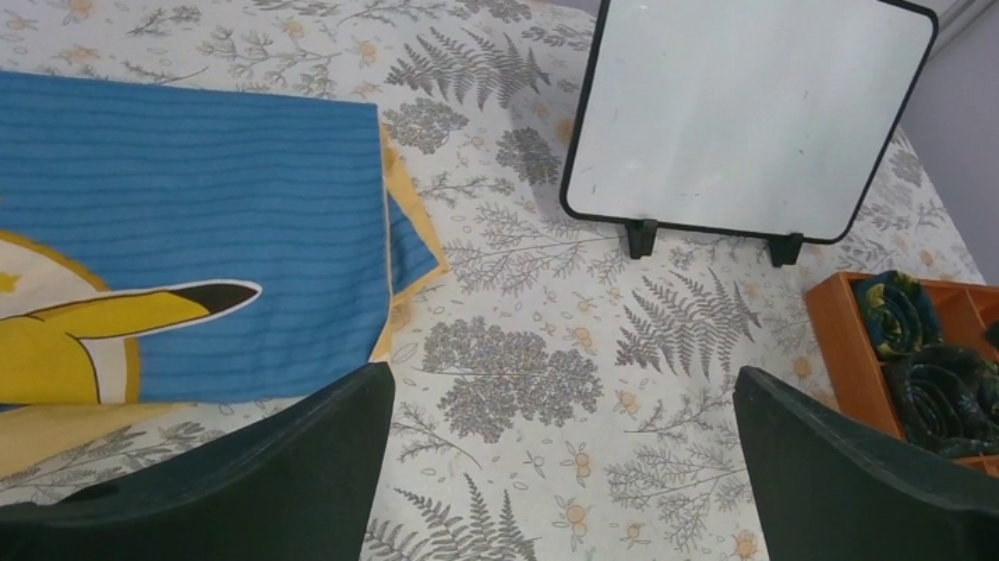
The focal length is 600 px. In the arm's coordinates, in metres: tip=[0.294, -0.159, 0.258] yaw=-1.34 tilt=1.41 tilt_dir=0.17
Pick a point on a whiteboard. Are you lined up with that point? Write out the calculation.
Whiteboard: pixel (755, 62)
Spot straight below the gripper: (413, 533)
Offset right in the image ≈ 0.190 m
Offset up in the image ≈ 0.332 m
Image right, in the arm's axes = (cos(yaw), sin(yaw)) = (cos(-1.34), sin(-1.34)) = (0.229, -0.973)
Image up, in the arm's axes = (-sin(yaw), cos(yaw)) = (0.973, 0.229)
Move = offset right * image right + offset up * image up = 0.190 * (0.229, -0.973) + 0.332 * (0.973, 0.229) = (0.367, -0.109) m
New position = tip + move = (0.294, -0.159) + (0.367, -0.109) = (0.661, -0.268) m
Distance to move = sqrt(0.367^2 + (-0.109)^2) = 0.383 m
Lined up (within 0.02 m)? 0.383 >= 0.02, so no
